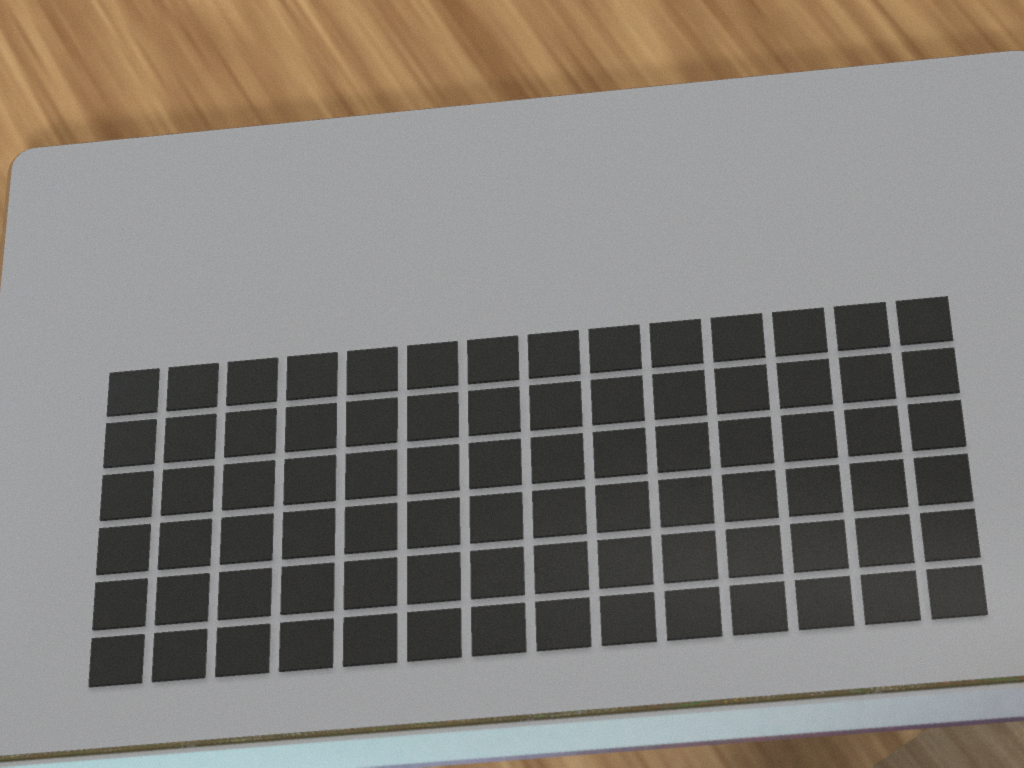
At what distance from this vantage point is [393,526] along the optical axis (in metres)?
0.872

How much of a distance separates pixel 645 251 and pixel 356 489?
4.77 inches

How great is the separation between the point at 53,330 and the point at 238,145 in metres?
0.089

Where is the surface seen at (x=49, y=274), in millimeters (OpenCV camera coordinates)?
(-150, -36, 943)

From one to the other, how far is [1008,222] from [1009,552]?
118mm

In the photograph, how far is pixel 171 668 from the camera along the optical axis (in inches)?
33.66

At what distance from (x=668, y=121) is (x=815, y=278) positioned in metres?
0.080

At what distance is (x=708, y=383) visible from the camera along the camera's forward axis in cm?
88.6

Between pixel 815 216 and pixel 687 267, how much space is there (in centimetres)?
4.4

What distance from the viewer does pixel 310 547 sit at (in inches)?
34.31

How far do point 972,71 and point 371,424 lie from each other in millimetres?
228

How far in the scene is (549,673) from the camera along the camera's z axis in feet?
2.752

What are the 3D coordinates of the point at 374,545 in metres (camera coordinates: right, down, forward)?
(-0.041, 0.048, 0.869)

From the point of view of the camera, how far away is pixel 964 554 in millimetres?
841

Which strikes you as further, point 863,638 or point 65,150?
point 65,150

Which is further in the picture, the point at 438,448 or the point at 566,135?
the point at 566,135

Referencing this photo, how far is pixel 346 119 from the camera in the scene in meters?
0.962

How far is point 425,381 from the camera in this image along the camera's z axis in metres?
0.899

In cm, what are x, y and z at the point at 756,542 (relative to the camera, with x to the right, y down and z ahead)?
(7.2, 4.7, 85.2)

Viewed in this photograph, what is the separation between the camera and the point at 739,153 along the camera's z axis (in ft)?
3.060

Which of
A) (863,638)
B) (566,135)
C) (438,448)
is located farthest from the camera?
(566,135)

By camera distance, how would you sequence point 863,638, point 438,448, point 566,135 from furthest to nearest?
point 566,135 → point 438,448 → point 863,638
